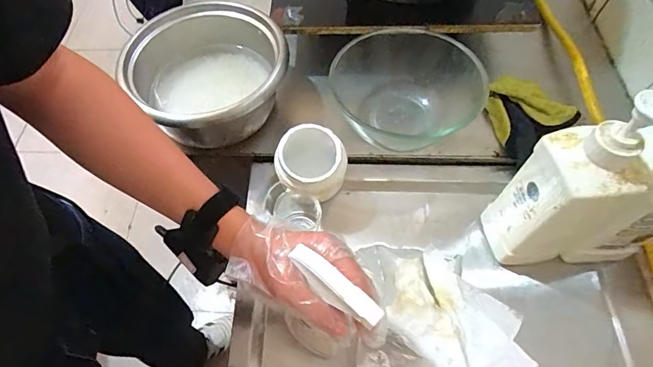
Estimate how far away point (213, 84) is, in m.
0.61
